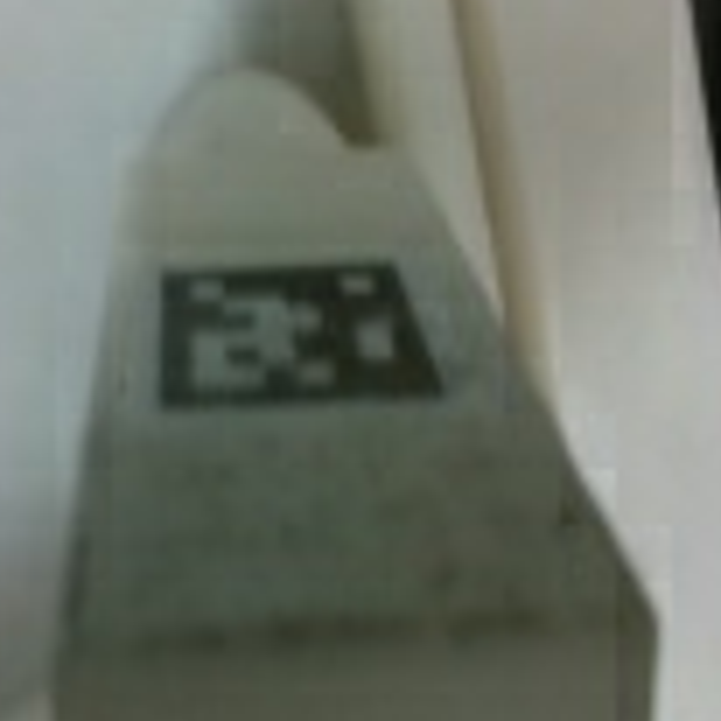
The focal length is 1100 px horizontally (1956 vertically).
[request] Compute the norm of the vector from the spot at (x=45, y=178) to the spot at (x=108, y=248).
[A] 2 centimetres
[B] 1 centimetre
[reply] [B]
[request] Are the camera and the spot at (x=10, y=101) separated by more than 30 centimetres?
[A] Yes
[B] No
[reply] [B]
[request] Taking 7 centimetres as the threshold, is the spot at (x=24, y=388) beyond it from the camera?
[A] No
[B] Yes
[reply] [B]
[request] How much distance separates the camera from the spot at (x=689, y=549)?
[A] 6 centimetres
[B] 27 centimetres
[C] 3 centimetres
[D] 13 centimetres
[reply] [D]
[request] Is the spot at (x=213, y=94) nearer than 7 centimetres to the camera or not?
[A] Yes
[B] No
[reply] [B]
